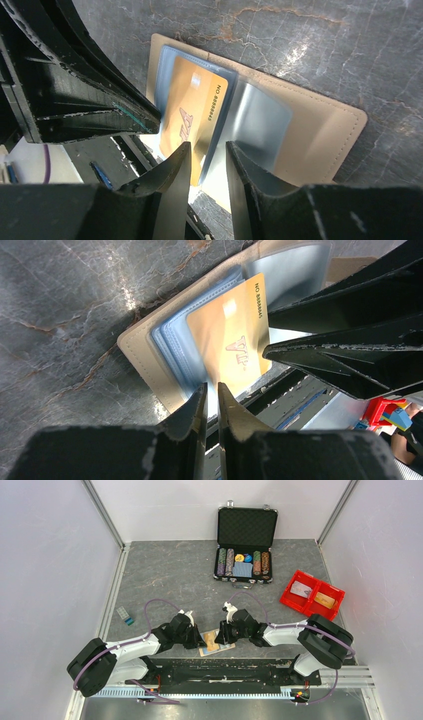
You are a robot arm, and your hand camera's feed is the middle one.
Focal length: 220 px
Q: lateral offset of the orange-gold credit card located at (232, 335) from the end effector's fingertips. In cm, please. 1.3 cm to the right
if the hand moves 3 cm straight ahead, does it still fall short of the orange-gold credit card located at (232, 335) no
